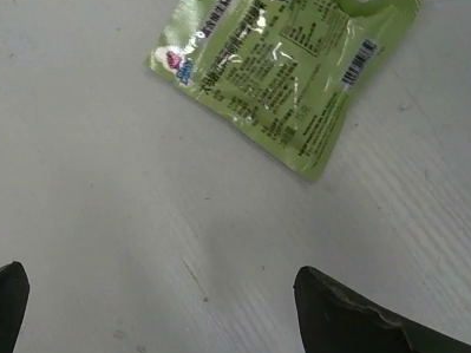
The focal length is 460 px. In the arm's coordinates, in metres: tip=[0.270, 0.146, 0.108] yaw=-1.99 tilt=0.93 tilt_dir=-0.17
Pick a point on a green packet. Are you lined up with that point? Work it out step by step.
Green packet: at (269, 41)
Spot straight below the gripper: (225, 258)
Offset right in the image ~ 0.025 m
Offset up in the image ~ 0.104 m
Image right, in the arm's axes = (cos(yaw), sin(yaw)) = (cos(-1.99), sin(-1.99)) = (-0.407, -0.913)
Image up, in the arm's axes = (-sin(yaw), cos(yaw)) = (0.913, -0.407)
Move = offset right * image right + offset up * image up = 0.025 * (-0.407, -0.913) + 0.104 * (0.913, -0.407) = (0.085, -0.065) m
Target = tip + move = (0.270, 0.146) + (0.085, -0.065) = (0.355, 0.081) m
Length of the move = sqrt(0.085**2 + (-0.065)**2) = 0.107 m
Lined up (within 0.02 m)? 0.107 >= 0.02, so no
